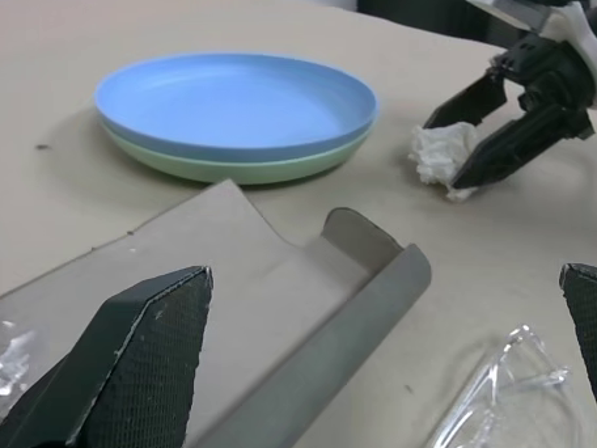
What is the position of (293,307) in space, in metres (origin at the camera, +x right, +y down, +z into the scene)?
(-0.002, 0.038, 0.236)

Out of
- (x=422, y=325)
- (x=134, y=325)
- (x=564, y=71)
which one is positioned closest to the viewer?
(x=134, y=325)

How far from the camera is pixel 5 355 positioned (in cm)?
19.2

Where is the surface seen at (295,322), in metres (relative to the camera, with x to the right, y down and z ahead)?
(-0.001, 0.044, 0.229)

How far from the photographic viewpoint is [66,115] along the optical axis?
1.294ft

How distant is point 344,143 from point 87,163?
163 millimetres

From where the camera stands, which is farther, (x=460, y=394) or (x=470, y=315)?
(x=470, y=315)

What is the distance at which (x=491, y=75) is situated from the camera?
1.119 feet

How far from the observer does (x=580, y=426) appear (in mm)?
186

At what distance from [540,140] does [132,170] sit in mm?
246

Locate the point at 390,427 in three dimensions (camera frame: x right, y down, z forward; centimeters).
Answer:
(3.4, 7.6, 18.6)

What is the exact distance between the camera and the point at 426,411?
0.191 m

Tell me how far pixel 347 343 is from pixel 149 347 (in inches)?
4.84

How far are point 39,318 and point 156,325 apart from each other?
0.489 ft

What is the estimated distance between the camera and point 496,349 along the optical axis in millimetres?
218

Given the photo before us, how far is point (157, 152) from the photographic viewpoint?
11.72 inches

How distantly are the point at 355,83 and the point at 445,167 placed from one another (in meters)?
0.117

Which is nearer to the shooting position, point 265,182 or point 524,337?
point 524,337

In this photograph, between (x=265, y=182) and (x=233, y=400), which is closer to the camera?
(x=233, y=400)

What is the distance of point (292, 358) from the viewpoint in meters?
0.177

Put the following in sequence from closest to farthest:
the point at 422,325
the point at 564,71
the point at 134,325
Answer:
the point at 134,325 → the point at 422,325 → the point at 564,71

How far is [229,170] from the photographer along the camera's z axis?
0.295 m

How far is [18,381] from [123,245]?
67mm
